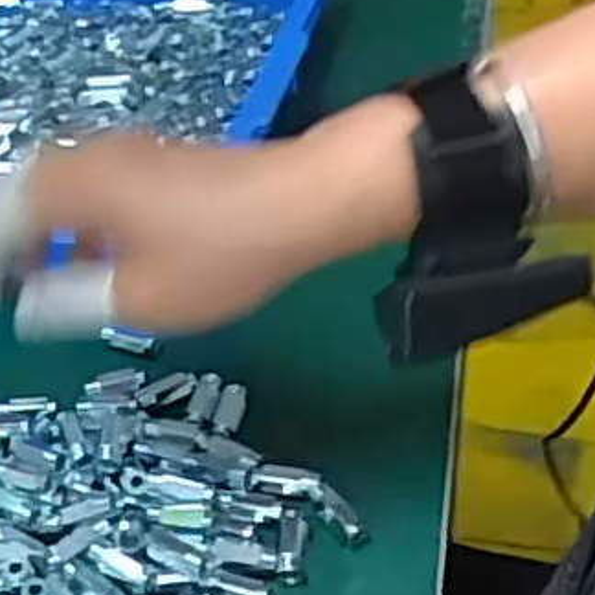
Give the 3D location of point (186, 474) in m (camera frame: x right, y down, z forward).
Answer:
(-0.046, 0.073, 0.443)

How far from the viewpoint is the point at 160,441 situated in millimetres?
461

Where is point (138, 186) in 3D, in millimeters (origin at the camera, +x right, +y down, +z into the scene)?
(-53, -37, 358)

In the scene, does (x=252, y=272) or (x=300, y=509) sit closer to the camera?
(x=252, y=272)

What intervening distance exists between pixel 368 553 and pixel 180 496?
2.98 inches

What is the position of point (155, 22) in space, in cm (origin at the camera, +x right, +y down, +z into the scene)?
(-9.2, -17.6, 69.8)

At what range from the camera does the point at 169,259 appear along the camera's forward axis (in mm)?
364

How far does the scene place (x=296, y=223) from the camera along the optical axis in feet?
1.200

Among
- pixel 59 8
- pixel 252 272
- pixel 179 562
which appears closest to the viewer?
pixel 252 272

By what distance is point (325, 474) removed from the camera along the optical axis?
444 millimetres

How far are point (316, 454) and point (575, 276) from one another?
0.129m

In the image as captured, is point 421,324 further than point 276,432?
No

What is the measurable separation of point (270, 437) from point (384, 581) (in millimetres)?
82

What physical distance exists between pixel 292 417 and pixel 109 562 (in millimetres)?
107

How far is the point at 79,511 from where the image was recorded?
42.4 cm

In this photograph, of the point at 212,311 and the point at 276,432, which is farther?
the point at 276,432

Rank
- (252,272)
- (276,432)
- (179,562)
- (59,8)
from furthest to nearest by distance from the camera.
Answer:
(59,8) > (276,432) > (179,562) > (252,272)

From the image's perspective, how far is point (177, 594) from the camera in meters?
0.405

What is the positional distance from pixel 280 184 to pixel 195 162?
29 millimetres

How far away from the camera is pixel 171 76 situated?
655 millimetres

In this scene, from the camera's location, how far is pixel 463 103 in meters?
0.355

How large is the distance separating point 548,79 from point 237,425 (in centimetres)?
19.2

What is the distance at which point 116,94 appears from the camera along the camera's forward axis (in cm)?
64.1
